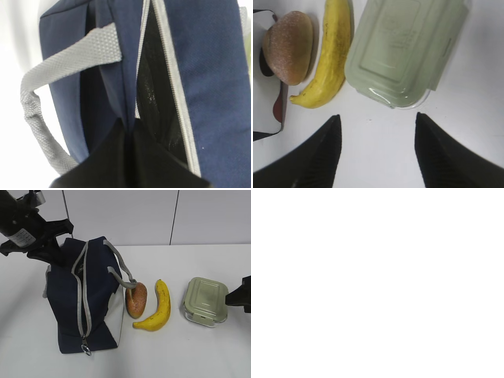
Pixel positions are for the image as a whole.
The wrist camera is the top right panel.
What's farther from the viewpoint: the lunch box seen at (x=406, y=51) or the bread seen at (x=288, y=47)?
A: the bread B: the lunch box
A
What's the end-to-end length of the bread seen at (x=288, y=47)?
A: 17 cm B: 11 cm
B
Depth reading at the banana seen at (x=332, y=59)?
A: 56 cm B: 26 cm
B
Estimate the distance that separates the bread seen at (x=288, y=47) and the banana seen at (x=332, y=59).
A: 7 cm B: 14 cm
A
